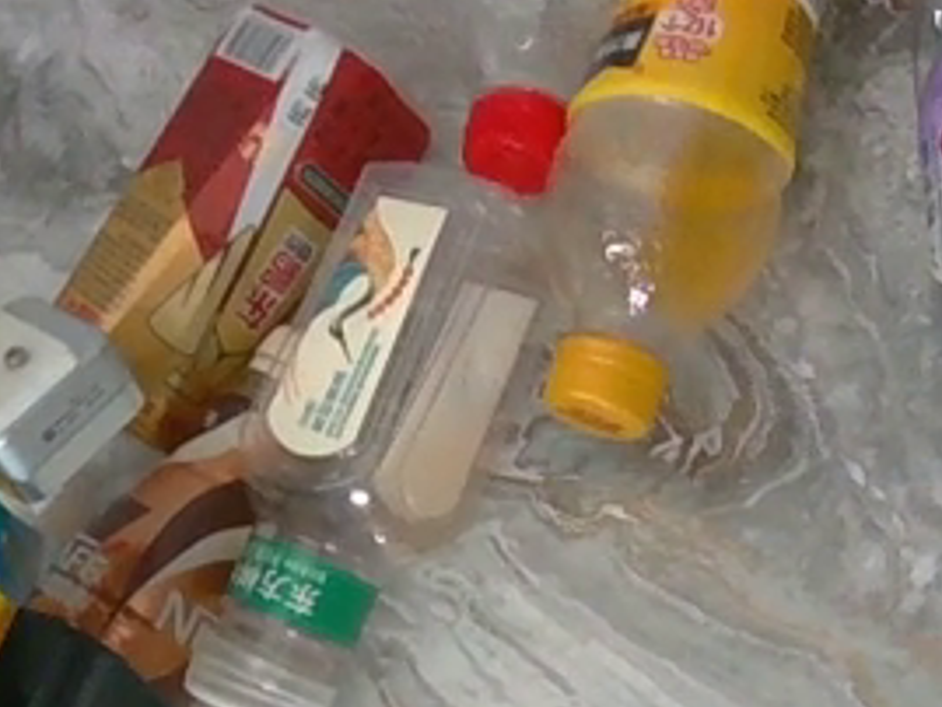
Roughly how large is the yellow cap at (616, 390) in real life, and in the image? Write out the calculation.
Physical size ≈ 2.9 cm
Edges: (555, 369), (661, 405)
Size in pixels = √((661 − 555)² + (405 − 369)²) = 112 px
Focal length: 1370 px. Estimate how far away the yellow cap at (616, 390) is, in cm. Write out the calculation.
Distance = focal length × physical size ÷ size in pixels = 1370 × 2.9 ÷ 112 = 35.5 cm
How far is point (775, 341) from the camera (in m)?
0.379
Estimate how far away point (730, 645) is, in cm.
35.4
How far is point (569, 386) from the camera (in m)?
0.353
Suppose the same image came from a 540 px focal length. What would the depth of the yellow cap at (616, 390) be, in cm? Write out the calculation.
Distance = focal length × physical size ÷ size in pixels = 540 × 2.9 ÷ 112 = 14.0 cm
